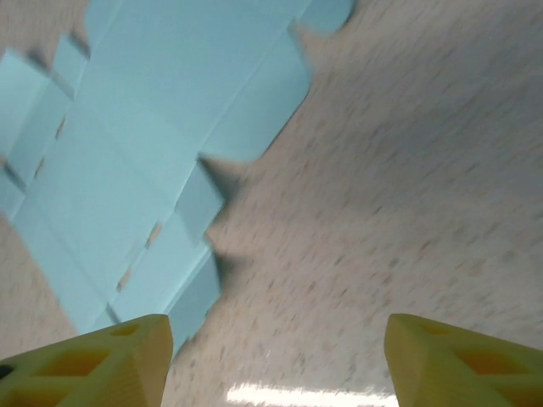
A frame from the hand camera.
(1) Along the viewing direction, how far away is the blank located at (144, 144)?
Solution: Its depth is about 249 mm.
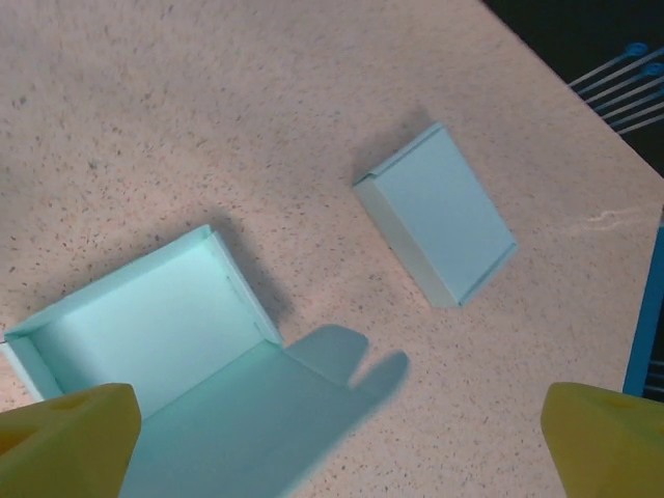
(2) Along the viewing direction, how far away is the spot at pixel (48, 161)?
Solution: Its depth is about 299 mm.
